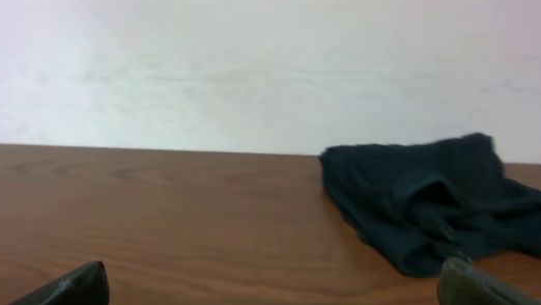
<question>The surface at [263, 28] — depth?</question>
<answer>approx. 21.9 inches</answer>
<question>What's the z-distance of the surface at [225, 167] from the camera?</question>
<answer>approx. 23.5 inches</answer>
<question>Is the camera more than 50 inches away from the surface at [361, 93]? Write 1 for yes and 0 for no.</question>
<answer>0</answer>
